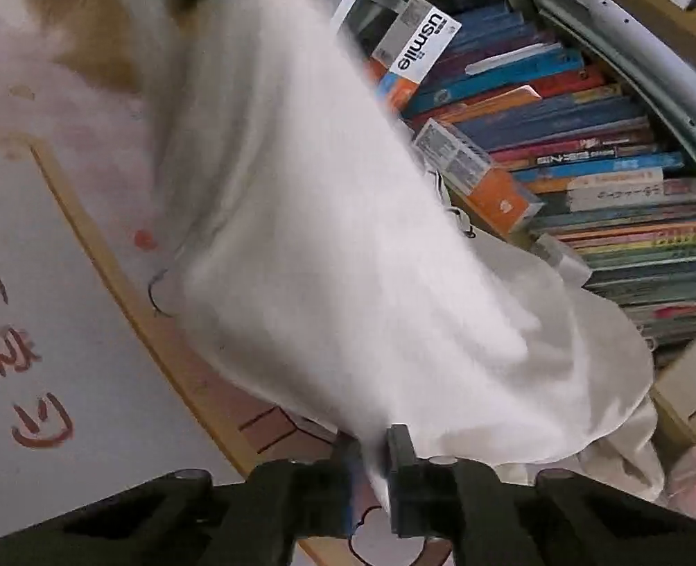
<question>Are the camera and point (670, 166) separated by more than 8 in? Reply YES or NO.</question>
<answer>YES</answer>
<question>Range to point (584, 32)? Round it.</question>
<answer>roughly 44 cm</answer>
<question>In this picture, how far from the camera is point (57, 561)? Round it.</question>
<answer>roughly 5 cm</answer>
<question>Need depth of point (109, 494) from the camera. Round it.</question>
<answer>roughly 16 cm</answer>
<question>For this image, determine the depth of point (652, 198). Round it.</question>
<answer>roughly 47 cm</answer>
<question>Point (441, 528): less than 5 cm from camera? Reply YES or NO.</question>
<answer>NO</answer>
